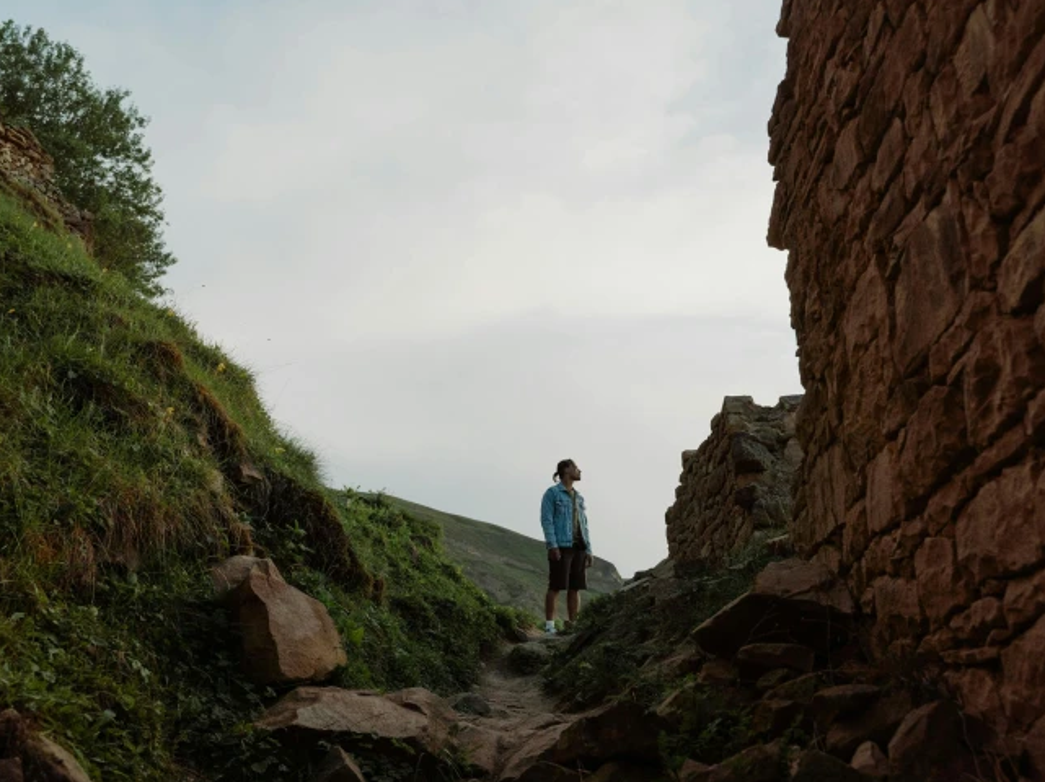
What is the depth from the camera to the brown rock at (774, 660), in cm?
417.6
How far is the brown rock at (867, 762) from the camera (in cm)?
288.5
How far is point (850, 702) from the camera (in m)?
3.38
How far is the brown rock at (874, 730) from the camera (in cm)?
321.5
